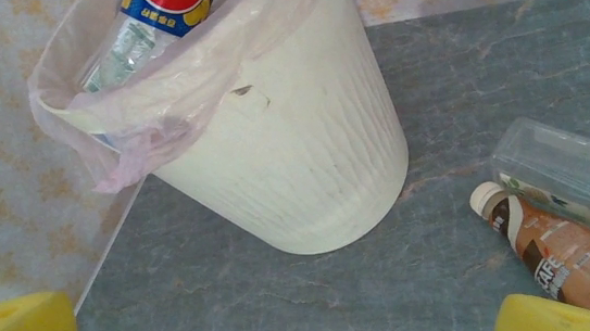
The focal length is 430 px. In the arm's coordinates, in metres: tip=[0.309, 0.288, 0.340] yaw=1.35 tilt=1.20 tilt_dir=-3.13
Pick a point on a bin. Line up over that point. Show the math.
Bin: at (301, 148)
Spot straight below the gripper: below the picture
Offset right in the picture ≈ -0.069 m
Offset up in the picture ≈ 0.181 m
Picture right, in the arm's axes = (cos(yaw), sin(yaw)) = (cos(1.35), sin(1.35)) = (0.219, 0.976)
Picture up, in the arm's axes = (-sin(yaw), cos(yaw)) = (-0.976, 0.219)
Move = offset right × picture right + offset up × picture up = -0.069 × (0.219, 0.976) + 0.181 × (-0.976, 0.219) = (-0.192, -0.028) m
Target = tip + move = (0.309, 0.288) + (-0.192, -0.028) = (0.117, 0.260) m
Length of the move = √((-0.192)² + (-0.028)²) = 0.194 m
Lined up before moving (within 0.02 m)? 0.194 ≥ 0.02, so no
